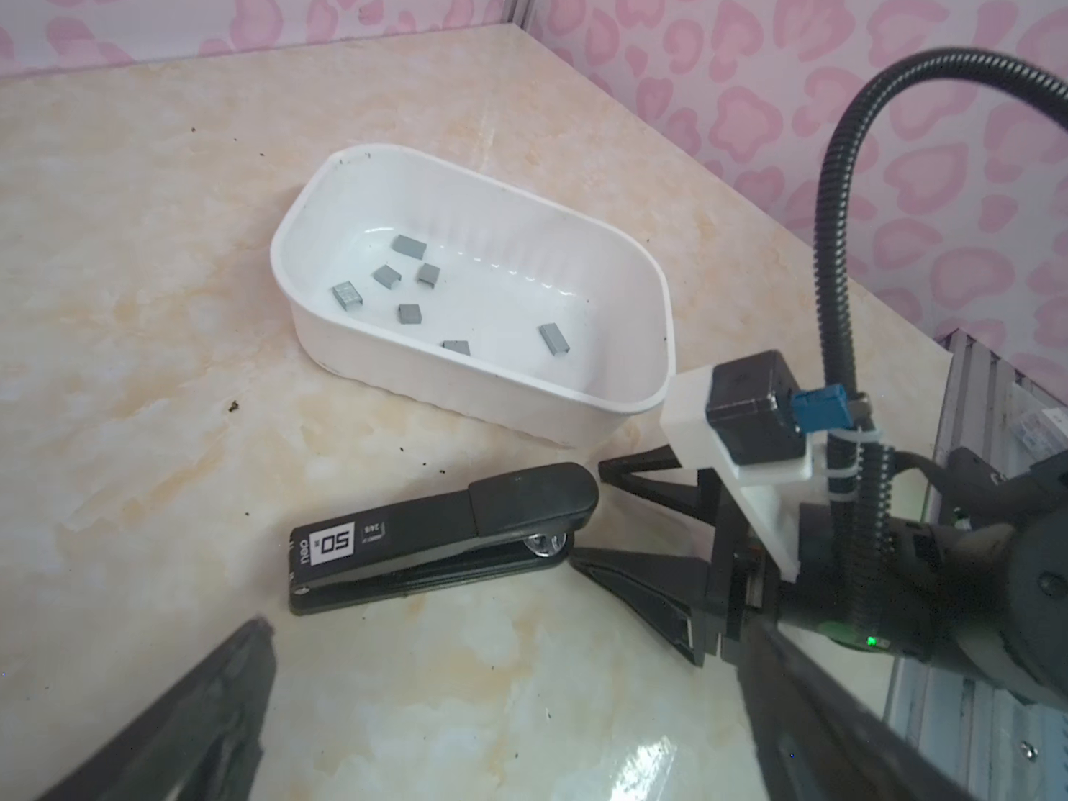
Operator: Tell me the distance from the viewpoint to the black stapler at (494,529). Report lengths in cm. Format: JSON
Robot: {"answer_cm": 22.0}
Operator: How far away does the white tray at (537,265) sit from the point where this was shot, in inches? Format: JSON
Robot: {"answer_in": 15.7}
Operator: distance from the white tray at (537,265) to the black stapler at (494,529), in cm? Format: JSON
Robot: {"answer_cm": 23.4}
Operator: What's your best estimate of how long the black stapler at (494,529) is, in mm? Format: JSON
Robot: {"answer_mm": 140}
